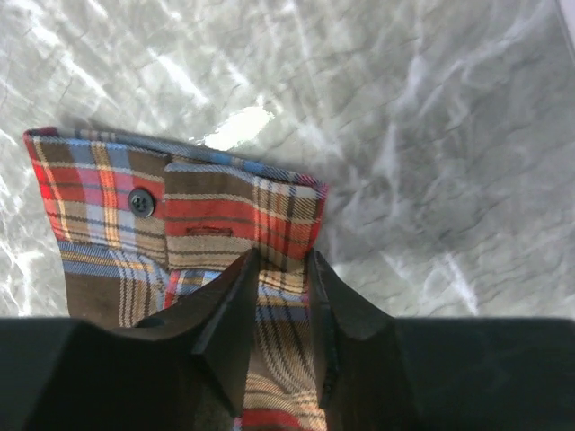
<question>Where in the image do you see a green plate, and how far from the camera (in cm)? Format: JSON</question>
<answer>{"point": null, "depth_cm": null}</answer>
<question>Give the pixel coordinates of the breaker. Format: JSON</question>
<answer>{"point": null}</answer>
<question>Point to a button. Format: JSON</question>
<answer>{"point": [139, 201]}</answer>
